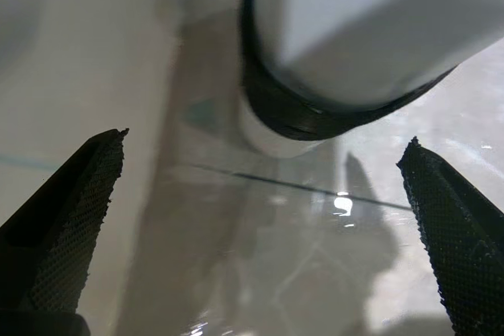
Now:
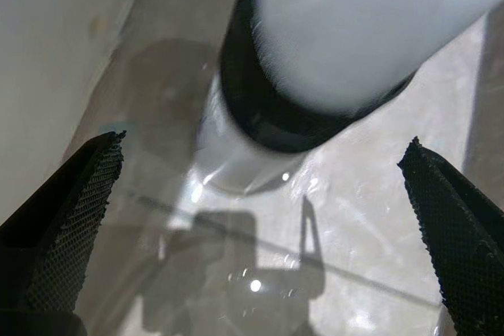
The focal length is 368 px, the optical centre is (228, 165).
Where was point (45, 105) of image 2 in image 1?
[134, 106]
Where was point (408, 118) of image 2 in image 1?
out of view
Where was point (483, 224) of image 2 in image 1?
on the gripper
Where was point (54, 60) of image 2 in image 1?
[132, 59]
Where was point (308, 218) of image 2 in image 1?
hidden
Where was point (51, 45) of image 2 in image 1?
[127, 46]
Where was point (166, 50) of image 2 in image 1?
[234, 12]
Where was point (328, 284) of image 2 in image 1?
hidden
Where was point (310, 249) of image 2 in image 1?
hidden
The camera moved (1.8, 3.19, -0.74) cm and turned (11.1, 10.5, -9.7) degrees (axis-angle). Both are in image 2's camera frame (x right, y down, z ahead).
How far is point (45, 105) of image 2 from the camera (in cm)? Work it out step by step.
Same point in image 1: (134, 106)
Lens distortion: small
Without the rotation = (134, 106) rotated by (-11.1, -10.5, 9.7) degrees = (66, 155)
Parallax in y = 155 - 105 = 50 px
Pixels from centre = 155 - 165 = -10 px
Depth = (focal length * move down - pixels from centre * move ahead) / parallax = (368 * 3.19 - (-10) * (-0.74)) / 50 = (1173.92 - 7.4) / 50 = 1166.52 / 50 = 23.3 cm
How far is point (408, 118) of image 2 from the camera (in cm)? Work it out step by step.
Same point in image 1: out of view, so can't triangulate
Depth by eye ~ 32.0 cm
